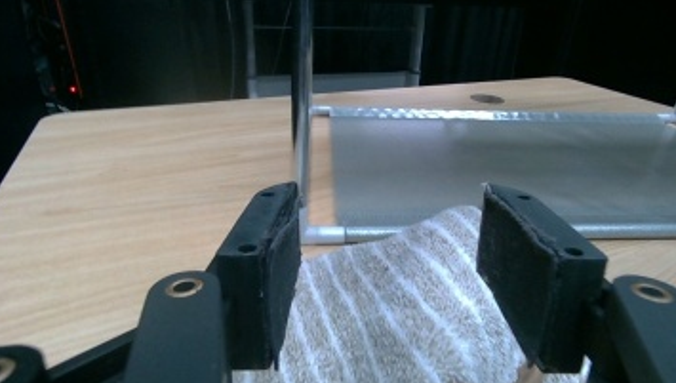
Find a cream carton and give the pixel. I don't see a cream carton.
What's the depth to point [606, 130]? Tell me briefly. 48.6cm.
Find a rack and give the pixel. [301, 86]
